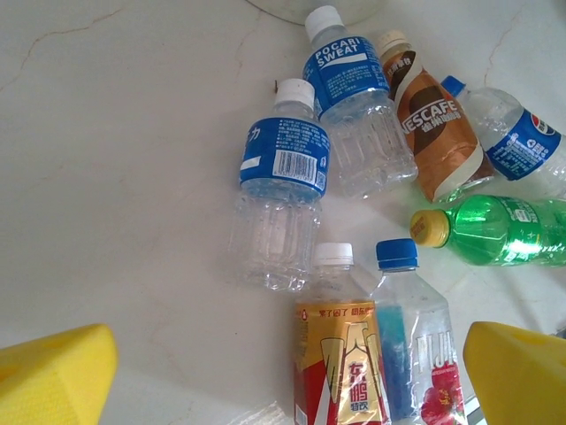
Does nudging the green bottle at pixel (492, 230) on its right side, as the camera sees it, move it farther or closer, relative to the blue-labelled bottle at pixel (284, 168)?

closer

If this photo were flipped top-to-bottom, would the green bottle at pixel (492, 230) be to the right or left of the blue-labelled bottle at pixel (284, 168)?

right

